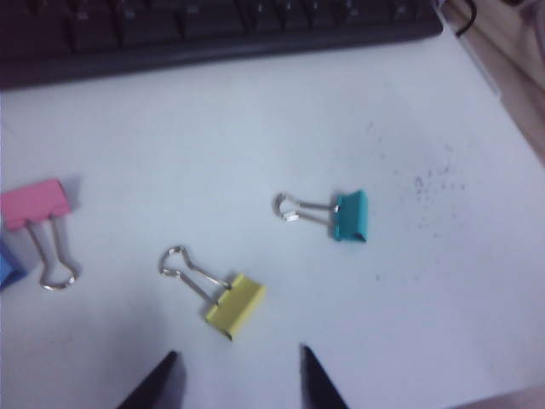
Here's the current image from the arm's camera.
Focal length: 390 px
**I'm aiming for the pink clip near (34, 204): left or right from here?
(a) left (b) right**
a

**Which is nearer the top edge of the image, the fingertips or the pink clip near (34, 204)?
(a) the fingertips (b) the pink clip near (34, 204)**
b

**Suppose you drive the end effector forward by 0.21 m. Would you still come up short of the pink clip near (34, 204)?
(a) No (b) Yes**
a

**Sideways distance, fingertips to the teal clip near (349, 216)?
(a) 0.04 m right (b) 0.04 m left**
a

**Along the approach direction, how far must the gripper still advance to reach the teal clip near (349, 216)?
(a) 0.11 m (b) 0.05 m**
a

